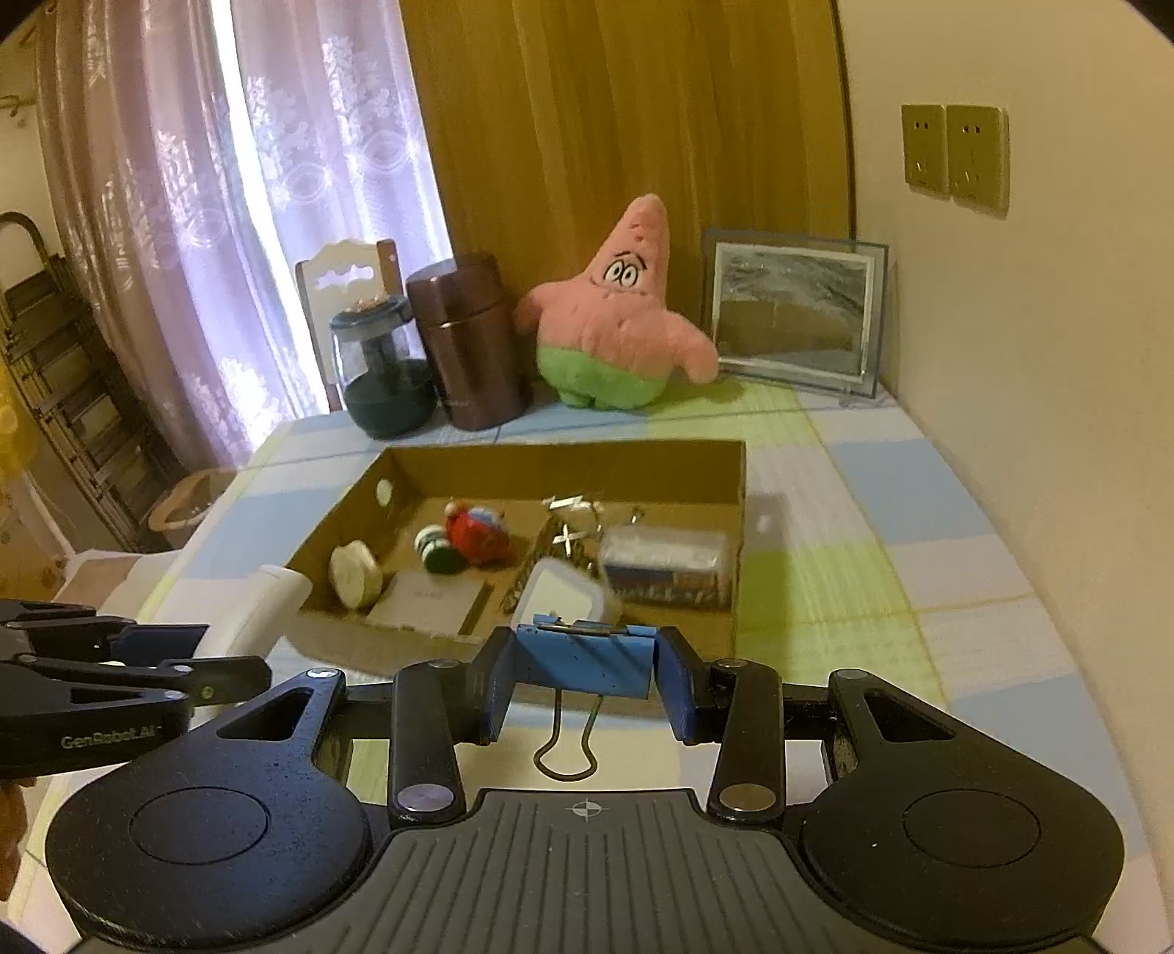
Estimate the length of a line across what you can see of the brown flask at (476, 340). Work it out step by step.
True size: about 10.3 cm
Opposite edges: (427, 356), (513, 329)
Size in pixels = sqrt((513 - 427)^2 + (356 - 329)^2) = 90 px
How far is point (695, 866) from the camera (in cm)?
4.6
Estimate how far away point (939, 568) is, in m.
0.354
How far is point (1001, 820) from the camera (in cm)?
4.2
